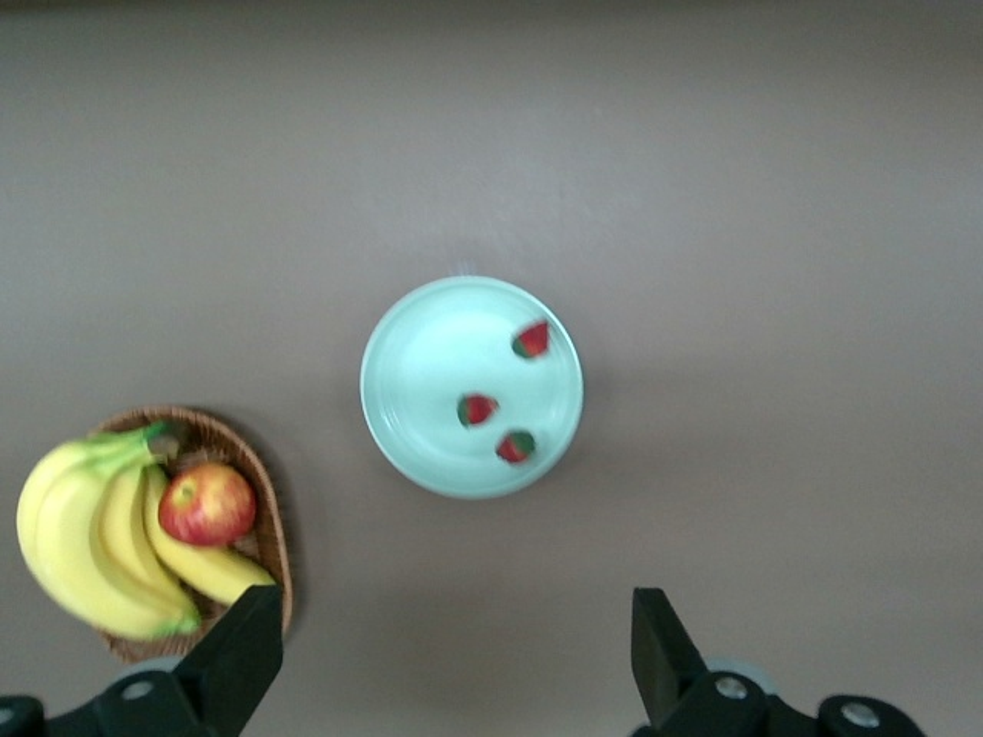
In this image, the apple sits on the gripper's left.
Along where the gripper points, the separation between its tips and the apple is 337 mm.
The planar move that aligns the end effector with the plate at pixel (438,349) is 43 mm to the left and 52 mm up.
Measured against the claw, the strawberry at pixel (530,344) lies right.
